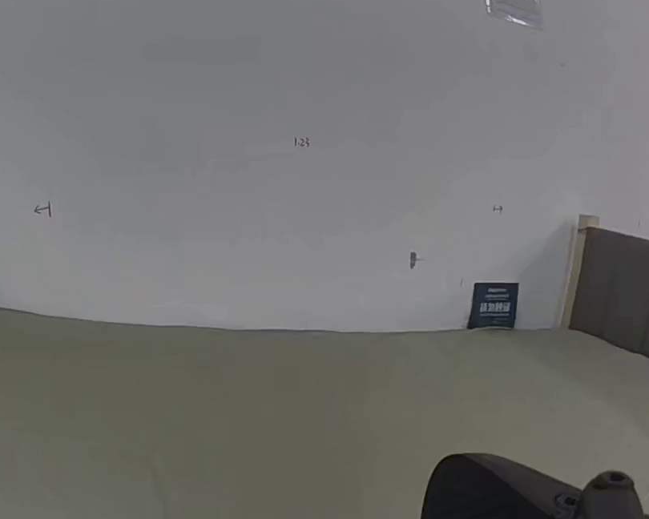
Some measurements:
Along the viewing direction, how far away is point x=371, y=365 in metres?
0.989

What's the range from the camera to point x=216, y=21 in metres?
0.998

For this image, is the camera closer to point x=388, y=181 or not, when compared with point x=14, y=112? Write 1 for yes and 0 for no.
0

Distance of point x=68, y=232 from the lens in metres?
1.001

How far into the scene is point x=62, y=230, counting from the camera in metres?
0.995

